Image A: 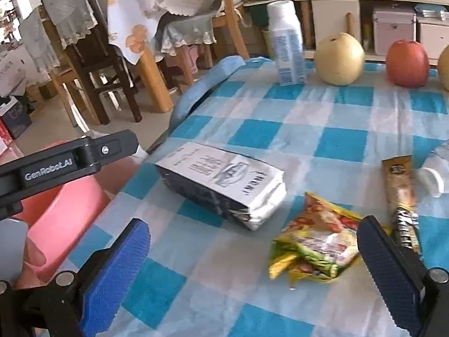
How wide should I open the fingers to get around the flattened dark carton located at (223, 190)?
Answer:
roughly 6.1 centimeters
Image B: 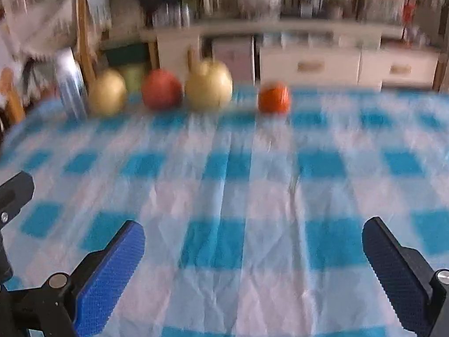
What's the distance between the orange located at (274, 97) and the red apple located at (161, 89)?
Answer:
My estimate is 18.8 centimeters.
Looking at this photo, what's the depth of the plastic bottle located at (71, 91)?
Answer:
Approximately 41.9 centimeters.
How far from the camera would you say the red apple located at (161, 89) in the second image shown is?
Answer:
42.9 centimeters, roughly.
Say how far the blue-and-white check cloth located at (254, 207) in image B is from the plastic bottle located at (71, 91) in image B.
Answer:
About 41.4 centimeters apart.
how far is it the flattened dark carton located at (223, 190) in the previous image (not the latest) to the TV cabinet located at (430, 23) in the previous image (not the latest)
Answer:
Estimated: 132.6 centimeters.
